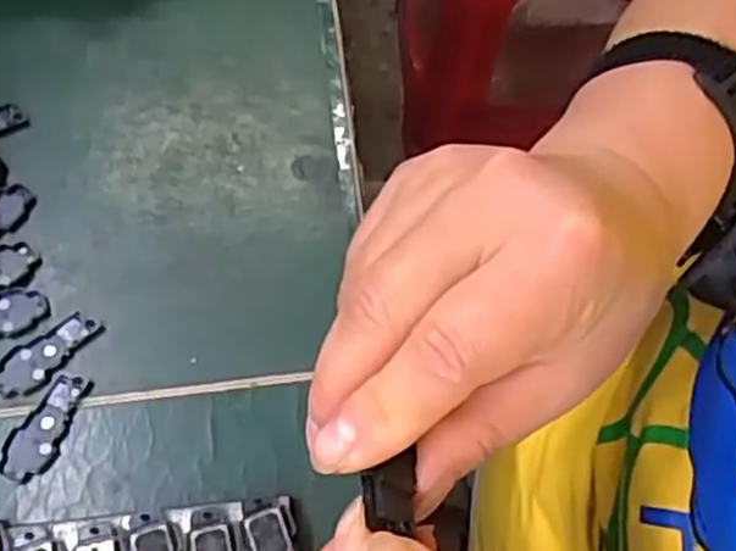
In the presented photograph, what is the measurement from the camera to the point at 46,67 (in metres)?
0.35

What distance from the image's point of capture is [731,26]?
31.3cm

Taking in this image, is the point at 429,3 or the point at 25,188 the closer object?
the point at 25,188

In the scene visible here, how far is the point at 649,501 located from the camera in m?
0.30

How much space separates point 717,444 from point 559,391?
85 millimetres

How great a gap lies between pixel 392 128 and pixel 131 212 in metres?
0.94

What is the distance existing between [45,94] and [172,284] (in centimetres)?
10.2

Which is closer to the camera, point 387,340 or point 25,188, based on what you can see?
point 387,340

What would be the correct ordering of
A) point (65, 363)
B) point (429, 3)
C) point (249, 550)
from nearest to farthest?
point (249, 550) → point (65, 363) → point (429, 3)

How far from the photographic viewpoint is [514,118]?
1056 millimetres

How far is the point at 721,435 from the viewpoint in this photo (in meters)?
0.26

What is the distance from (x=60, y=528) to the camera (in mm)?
274

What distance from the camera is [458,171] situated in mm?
210

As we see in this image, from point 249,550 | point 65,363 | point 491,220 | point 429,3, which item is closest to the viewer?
point 491,220

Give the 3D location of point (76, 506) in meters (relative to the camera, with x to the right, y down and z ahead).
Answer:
(-0.096, 0.076, 0.282)

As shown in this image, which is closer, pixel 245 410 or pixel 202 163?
pixel 245 410

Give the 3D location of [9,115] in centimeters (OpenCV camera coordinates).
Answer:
(-14.2, -6.4, 34.2)

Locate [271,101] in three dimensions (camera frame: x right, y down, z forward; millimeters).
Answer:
(-38, -69, 339)

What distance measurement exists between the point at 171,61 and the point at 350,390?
7.91 inches

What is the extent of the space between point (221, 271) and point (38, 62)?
12.4 cm

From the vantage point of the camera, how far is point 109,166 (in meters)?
0.33

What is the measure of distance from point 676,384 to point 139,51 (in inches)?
9.94

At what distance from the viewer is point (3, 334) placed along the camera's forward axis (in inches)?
12.06
